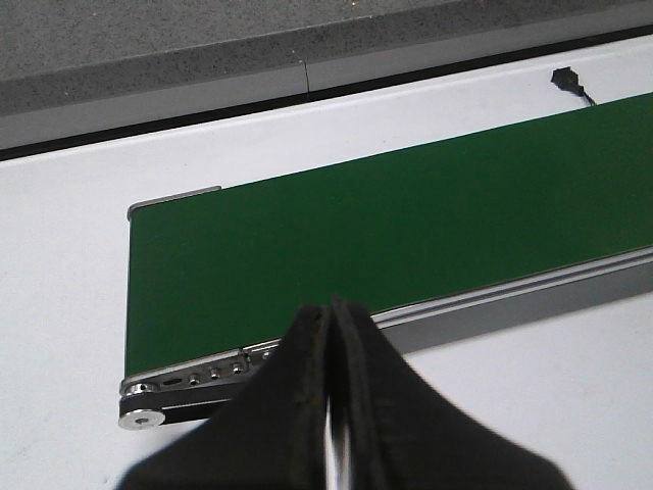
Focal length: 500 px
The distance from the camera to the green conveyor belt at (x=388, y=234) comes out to 381 mm.
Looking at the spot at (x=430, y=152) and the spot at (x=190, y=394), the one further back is the spot at (x=430, y=152).
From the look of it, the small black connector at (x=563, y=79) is 577 mm from the camera.
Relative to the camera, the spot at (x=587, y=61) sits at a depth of 605 mm.
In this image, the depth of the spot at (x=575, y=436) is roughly 347 mm.
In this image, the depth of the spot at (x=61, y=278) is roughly 462 mm.
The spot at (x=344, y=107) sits 591 mm from the camera.
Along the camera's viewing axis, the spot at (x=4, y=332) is 430 mm out.
